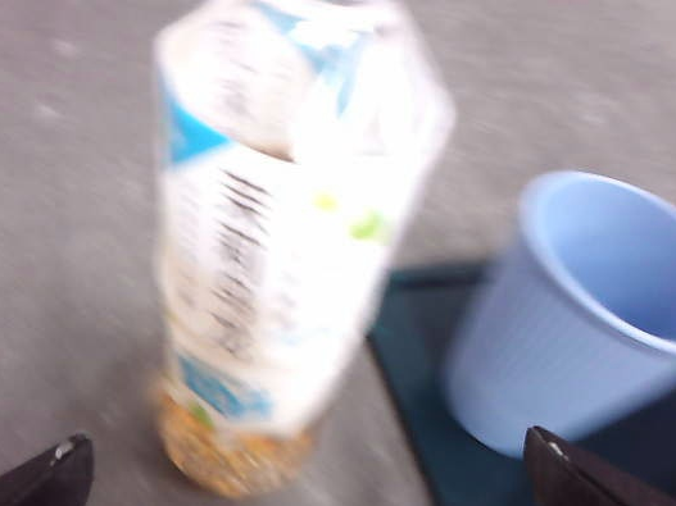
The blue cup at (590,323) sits 18.9 cm from the camera.
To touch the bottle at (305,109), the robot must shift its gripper 0.2 cm left, 6.8 cm up and 1.1 cm forward.
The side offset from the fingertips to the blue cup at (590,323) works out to 8.9 cm right.
